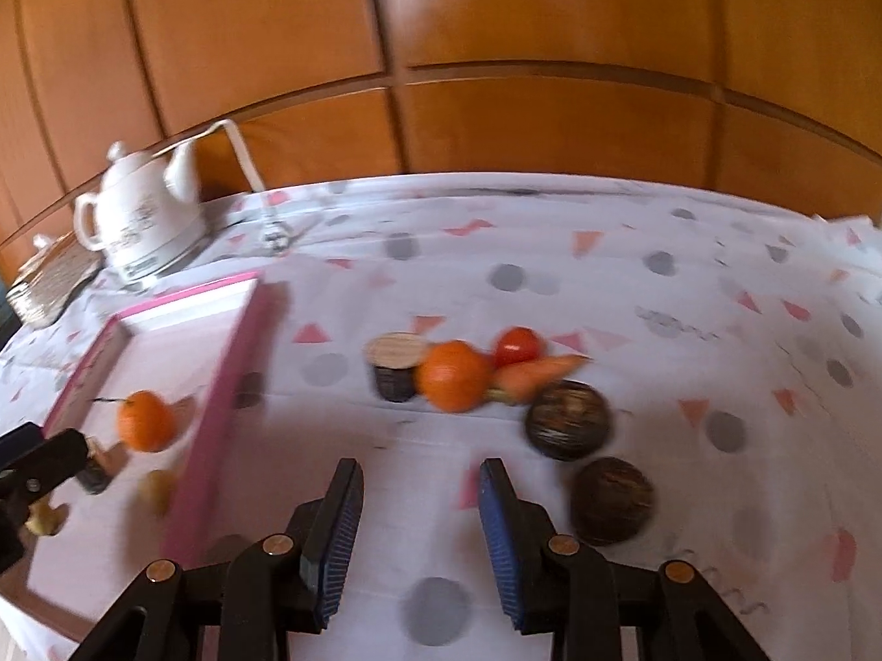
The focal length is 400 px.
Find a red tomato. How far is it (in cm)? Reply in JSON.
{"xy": [519, 344], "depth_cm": 22.6}
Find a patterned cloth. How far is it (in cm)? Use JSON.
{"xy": [667, 288], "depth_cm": 27.3}
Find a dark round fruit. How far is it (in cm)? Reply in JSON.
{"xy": [613, 499], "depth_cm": 14.7}
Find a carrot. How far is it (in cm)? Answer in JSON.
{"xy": [516, 385], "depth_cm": 21.2}
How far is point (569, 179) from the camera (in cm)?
39.2
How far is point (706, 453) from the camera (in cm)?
17.1
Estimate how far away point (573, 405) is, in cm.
18.3
